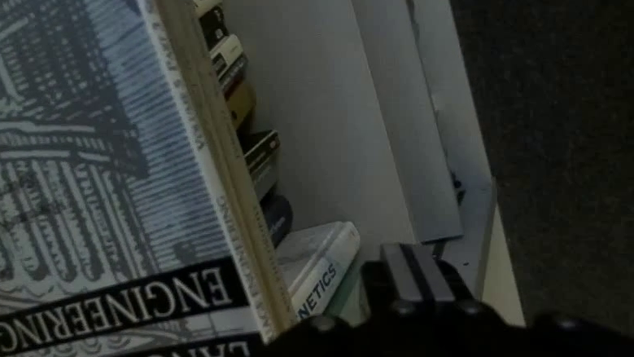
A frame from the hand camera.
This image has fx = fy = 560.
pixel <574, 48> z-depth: 1.239 meters
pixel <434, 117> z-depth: 0.904 meters
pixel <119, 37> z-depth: 0.145 meters
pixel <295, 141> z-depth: 0.624 meters
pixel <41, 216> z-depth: 0.170 meters
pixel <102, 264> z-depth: 0.165 meters
